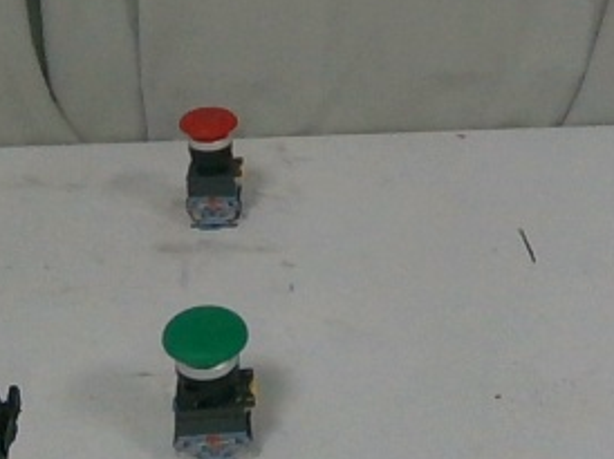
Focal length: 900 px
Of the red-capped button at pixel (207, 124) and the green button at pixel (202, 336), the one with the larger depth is the red-capped button.
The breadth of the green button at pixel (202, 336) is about 3.7 cm.
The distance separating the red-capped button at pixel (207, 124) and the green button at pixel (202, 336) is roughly 21.1 cm.
